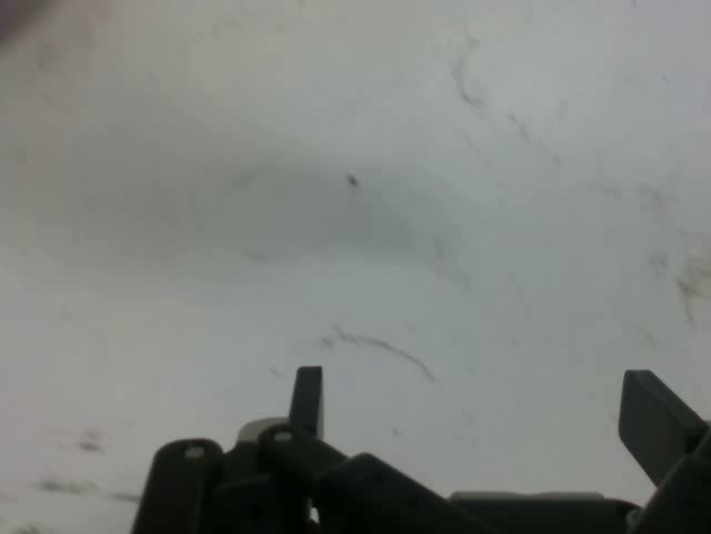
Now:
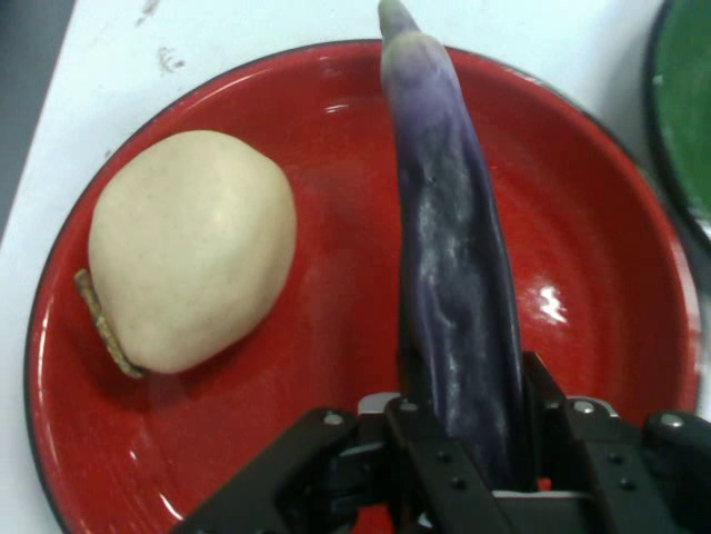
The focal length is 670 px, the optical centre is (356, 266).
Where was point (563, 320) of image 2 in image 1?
out of view
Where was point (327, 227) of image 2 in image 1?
out of view
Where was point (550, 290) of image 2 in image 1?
out of view
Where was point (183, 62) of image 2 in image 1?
out of view
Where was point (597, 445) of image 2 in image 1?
on the gripper
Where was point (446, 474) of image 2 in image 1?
on the gripper
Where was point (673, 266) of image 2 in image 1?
out of view
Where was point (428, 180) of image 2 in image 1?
out of view
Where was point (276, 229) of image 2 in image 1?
out of view
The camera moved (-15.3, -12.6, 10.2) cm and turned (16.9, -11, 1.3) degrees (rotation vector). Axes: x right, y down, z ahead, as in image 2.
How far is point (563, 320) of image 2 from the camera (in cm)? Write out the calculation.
Match in image 1: out of view, so can't triangulate
Depth ≈ 26.5 cm
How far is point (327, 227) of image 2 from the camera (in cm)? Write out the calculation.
Match in image 1: out of view, so can't triangulate
Depth ≈ 28.8 cm
